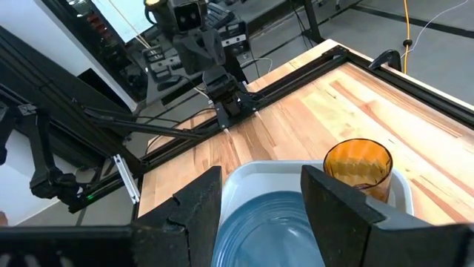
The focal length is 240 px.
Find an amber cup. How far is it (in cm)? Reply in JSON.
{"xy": [358, 159], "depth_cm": 38.3}
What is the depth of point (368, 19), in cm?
261.5
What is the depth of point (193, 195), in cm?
7.4
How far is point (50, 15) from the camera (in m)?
2.847
